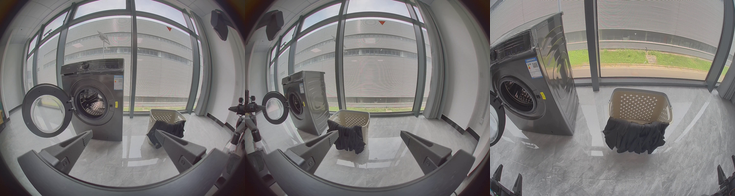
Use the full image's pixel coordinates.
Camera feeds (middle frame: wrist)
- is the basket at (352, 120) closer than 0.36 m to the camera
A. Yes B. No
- B.
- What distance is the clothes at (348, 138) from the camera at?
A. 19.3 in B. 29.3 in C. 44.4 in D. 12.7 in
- A.
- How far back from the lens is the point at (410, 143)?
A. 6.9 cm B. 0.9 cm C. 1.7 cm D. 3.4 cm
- A.
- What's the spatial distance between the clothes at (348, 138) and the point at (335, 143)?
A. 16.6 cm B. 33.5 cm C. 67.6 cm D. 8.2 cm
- A.
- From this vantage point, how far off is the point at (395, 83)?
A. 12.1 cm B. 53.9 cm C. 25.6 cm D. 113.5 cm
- D.
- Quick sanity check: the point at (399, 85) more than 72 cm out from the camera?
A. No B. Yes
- B.
